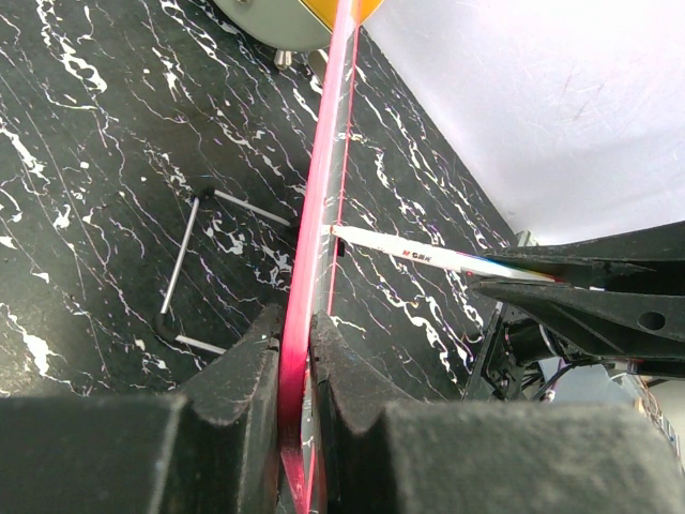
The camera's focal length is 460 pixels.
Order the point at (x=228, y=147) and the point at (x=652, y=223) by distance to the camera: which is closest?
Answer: The point at (x=228, y=147)
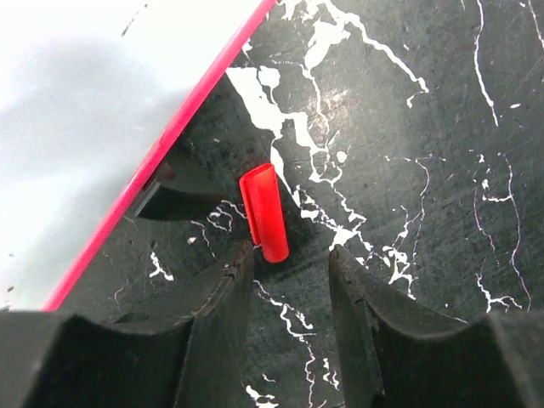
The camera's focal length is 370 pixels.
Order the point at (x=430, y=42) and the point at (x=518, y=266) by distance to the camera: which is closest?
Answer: The point at (x=430, y=42)
